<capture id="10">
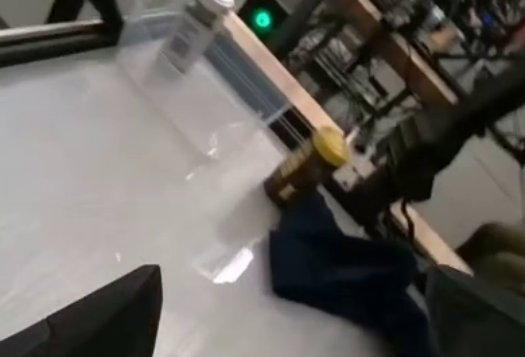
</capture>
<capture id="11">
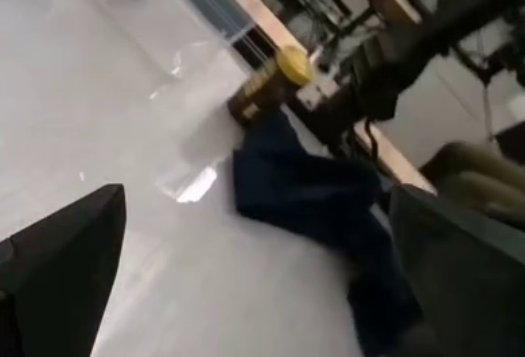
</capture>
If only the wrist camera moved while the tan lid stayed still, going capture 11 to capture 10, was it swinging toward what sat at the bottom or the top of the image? The top
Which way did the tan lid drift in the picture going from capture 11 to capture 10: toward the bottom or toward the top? Toward the bottom
